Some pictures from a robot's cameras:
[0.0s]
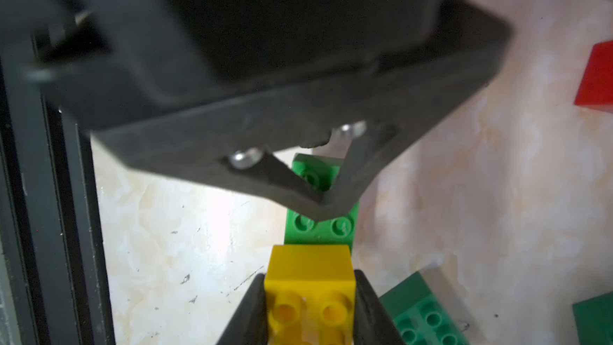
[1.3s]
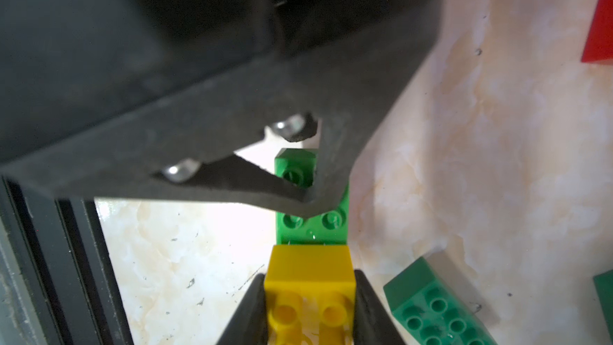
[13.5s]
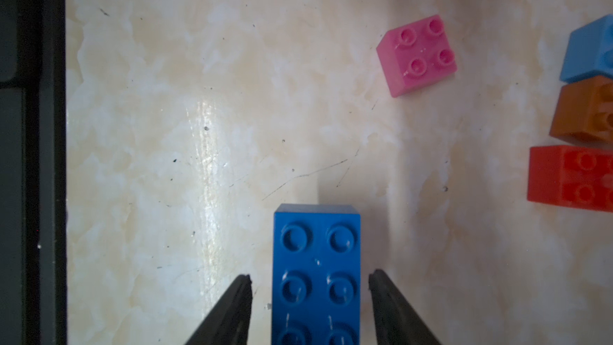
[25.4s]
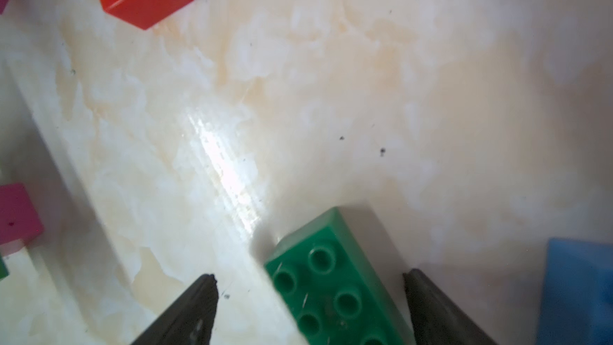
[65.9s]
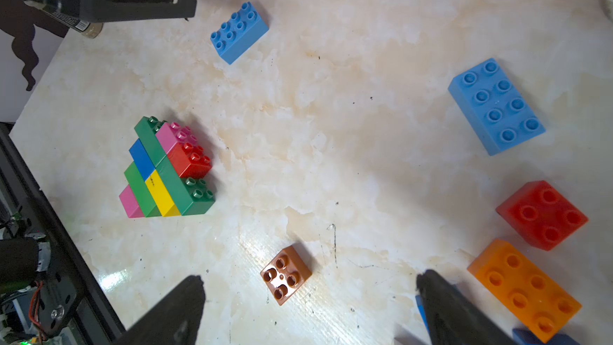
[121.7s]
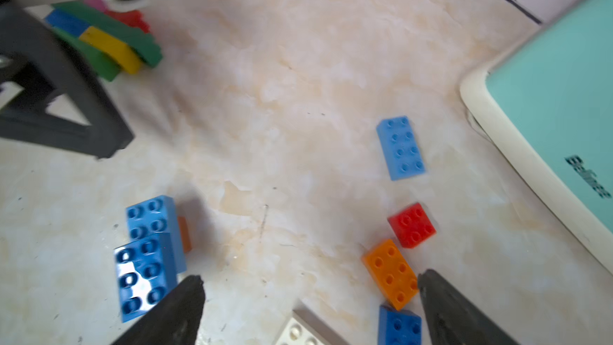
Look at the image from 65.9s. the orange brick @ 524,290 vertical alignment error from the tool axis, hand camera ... Down 0.06m.
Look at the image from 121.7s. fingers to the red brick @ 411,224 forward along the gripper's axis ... 0.12m.
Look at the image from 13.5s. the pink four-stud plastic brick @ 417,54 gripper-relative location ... Right 0.06m, then up 0.08m, then forward 0.07m.
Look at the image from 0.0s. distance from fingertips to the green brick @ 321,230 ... 0.02m.
